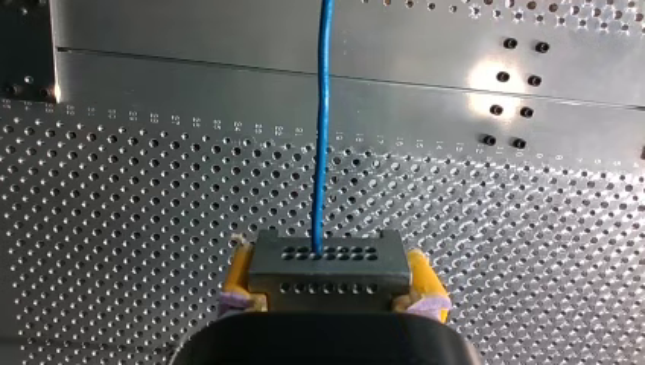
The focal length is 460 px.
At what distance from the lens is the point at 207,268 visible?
49.2cm

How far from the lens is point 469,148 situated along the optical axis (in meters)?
0.454

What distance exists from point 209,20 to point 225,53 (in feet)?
0.104

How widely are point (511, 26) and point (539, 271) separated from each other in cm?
25.5

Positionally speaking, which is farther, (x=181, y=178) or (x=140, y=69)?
(x=181, y=178)

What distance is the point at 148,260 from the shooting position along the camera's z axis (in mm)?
492

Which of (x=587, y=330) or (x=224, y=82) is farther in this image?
(x=587, y=330)

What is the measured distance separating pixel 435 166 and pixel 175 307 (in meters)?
0.320

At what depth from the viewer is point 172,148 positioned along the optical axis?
0.452 m

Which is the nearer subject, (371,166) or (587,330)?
(371,166)

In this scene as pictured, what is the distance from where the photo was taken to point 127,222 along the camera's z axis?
0.475 m

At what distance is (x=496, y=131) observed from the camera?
448 millimetres

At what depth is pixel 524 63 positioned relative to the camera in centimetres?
42.9

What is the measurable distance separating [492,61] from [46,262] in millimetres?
495

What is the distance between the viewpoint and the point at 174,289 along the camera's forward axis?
50.3cm

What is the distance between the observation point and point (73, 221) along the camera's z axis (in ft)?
1.554

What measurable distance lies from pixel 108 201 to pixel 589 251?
504mm

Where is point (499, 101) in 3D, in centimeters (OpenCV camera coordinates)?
(16.8, -9.0, 43.9)

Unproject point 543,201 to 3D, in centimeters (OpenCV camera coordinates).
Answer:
(22.5, 0.6, 47.1)

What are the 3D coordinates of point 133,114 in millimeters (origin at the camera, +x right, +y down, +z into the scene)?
(-184, -77, 441)

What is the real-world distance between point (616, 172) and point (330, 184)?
0.288 meters
